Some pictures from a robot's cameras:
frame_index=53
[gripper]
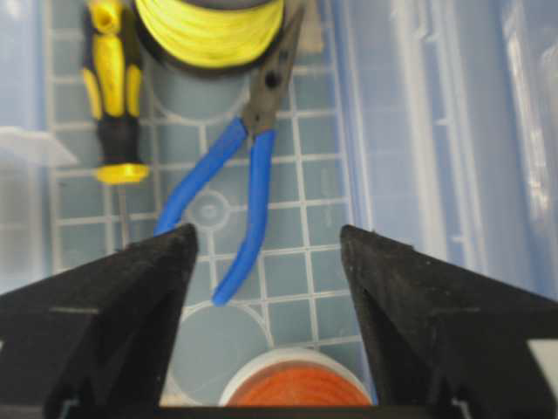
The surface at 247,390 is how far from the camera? 27.6 centimeters
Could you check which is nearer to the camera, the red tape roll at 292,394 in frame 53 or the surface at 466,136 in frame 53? The red tape roll at 292,394 in frame 53
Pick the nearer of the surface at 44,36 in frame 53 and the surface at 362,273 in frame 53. The surface at 362,273 in frame 53
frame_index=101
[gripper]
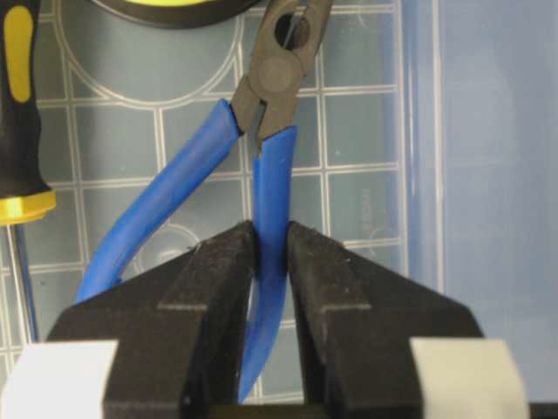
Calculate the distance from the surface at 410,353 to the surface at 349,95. 11.9 centimeters
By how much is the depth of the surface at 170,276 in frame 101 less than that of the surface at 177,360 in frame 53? 19.5 centimeters
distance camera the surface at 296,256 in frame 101 12.6 centimeters
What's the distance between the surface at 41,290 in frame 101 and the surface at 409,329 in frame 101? 14.2 centimeters
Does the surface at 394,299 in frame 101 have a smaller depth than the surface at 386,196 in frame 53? Yes
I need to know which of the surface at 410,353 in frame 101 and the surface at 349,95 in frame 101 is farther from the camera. The surface at 349,95 in frame 101
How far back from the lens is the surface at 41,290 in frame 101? 18.6 centimeters
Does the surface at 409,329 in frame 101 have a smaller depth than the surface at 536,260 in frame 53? Yes
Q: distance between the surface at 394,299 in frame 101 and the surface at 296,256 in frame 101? 3.7 centimeters
